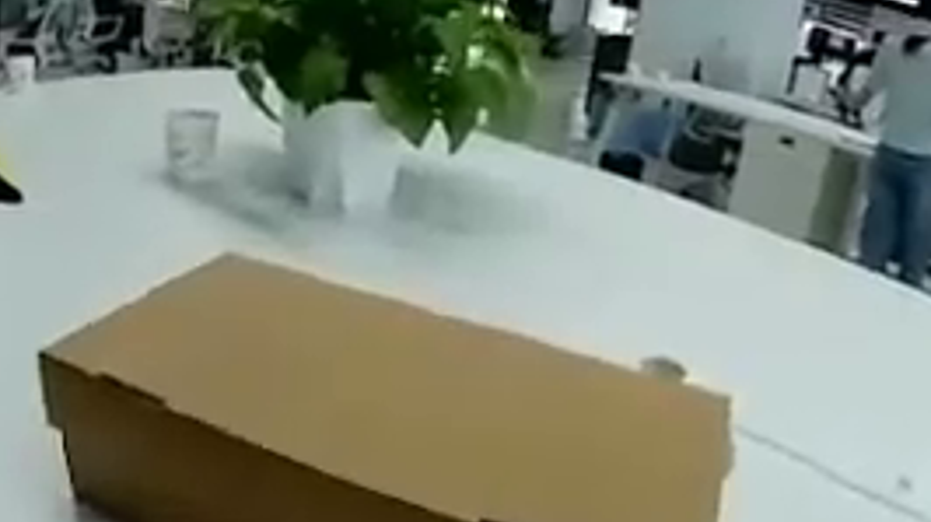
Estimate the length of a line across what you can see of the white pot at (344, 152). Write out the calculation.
Actual size: about 13.1 cm
Edges: (288, 157), (400, 157)
Size in pixels = 400 - 288 = 112 px
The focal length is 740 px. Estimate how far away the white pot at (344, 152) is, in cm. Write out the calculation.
Depth = focal length * actual size / size in pixels = 740 * 13.1 / 112 = 86.6 cm
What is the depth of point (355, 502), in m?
0.26
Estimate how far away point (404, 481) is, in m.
0.26
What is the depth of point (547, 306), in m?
0.66
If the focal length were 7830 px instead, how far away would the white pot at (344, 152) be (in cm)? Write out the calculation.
Depth = focal length * actual size / size in pixels = 7830 * 13.1 / 112 = 915.8 cm
